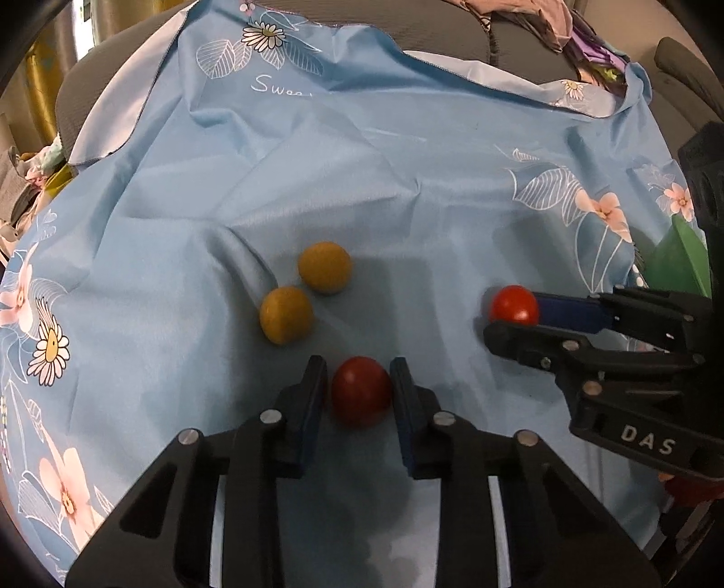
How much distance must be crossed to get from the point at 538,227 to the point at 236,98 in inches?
13.66

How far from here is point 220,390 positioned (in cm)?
8.7

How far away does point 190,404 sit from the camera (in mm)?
89

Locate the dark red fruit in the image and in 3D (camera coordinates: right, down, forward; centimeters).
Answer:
(360, 393), at (-0.1, 3.7, 10.0)

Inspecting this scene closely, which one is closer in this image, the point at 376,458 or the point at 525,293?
the point at 376,458

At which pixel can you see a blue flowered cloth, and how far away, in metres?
(407, 190), 0.148 metres

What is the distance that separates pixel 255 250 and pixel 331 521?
13.5 centimetres

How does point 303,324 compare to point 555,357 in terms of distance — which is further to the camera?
point 303,324

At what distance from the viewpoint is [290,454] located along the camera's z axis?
66 mm

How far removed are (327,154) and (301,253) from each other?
73 mm

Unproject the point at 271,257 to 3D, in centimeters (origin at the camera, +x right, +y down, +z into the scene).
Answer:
(-4.8, -2.0, 13.9)

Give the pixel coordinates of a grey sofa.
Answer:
(452, 32)

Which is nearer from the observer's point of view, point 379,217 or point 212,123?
point 379,217

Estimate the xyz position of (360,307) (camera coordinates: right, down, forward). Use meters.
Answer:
(-0.001, 0.006, 0.144)

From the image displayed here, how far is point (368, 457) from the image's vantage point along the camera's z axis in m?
0.106

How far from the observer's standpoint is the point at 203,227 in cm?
11.7

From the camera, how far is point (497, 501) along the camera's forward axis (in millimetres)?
95

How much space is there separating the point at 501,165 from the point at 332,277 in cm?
20.7

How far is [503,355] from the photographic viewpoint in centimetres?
11.9

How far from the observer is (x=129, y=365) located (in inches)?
3.98
